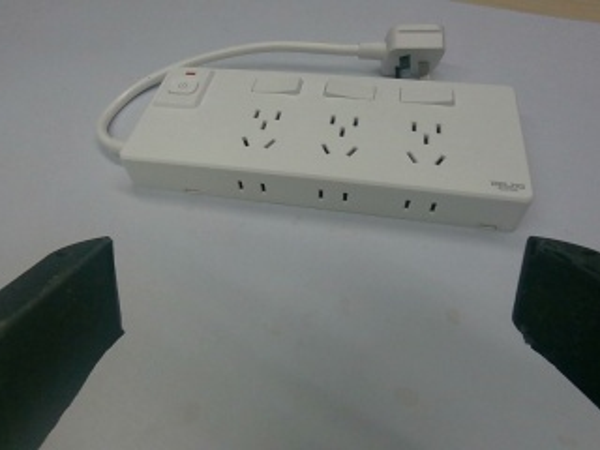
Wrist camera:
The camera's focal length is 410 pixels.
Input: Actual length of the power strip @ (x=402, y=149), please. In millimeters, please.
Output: Around 210 millimeters long.
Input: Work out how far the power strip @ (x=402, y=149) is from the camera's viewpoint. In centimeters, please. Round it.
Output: Its depth is about 21 centimeters.
